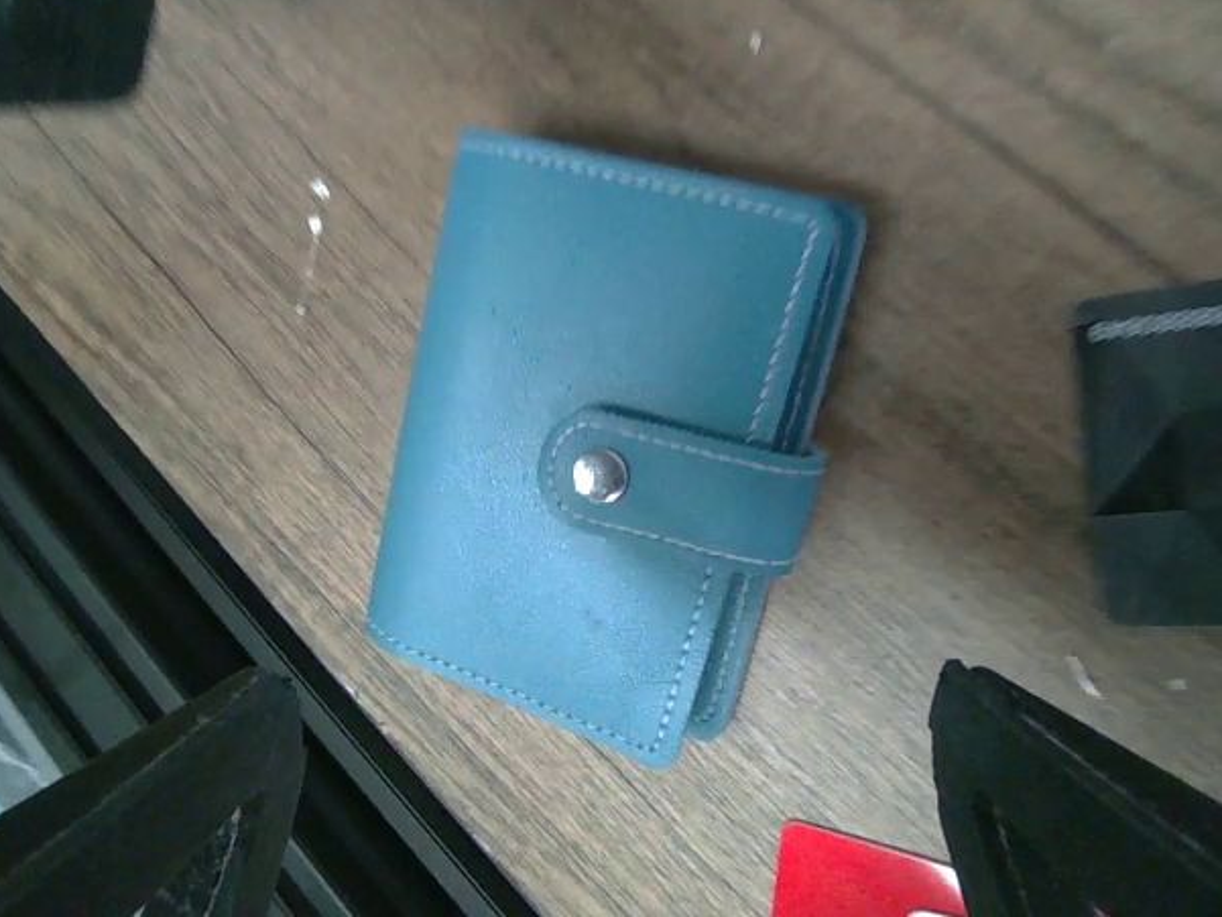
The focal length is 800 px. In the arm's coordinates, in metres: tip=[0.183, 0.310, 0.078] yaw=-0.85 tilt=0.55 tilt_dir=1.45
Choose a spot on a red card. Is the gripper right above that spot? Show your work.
Red card: pixel (834, 875)
Spot straight below the gripper: (717, 615)
Error right in the image ≈ 0.018 m
Error up in the image ≈ -0.053 m
Image right, in the arm's axes = (cos(yaw), sin(yaw)) = (cos(-0.85), sin(-0.85)) = (0.660, -0.751)
Image up, in the arm's axes = (-sin(yaw), cos(yaw)) = (0.751, 0.660)
Move = error right * image right + error up * image up = 0.018 * (0.660, -0.751) + (-0.053) * (0.751, 0.660) = (-0.028, -0.048) m
New position = tip + move = (0.183, 0.310) + (-0.028, -0.048) = (0.155, 0.262) m
Distance to move = sqrt((-0.028)^2 + (-0.048)^2) = 0.056 m
Lined up (within 0.02 m)? 0.056 >= 0.02, so no
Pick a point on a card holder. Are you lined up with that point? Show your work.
Card holder: pixel (608, 468)
Spot straight below the gripper: (717, 615)
Error right in the image ≈ -0.017 m
Error up in the image ≈ 0.026 m
Image right, in the arm's axes = (cos(yaw), sin(yaw)) = (cos(-0.85), sin(-0.85)) = (0.660, -0.751)
Image up, in the arm's axes = (-sin(yaw), cos(yaw)) = (0.751, 0.660)
Move = error right * image right + error up * image up = -0.017 * (0.660, -0.751) + 0.026 * (0.751, 0.660) = (0.008, 0.030) m
New position = tip + move = (0.183, 0.310) + (0.008, 0.030) = (0.191, 0.340) m
Distance to move = sqrt(0.008^2 + 0.030^2) = 0.031 m
Lined up (within 0.02 m)? 0.031 >= 0.02, so no
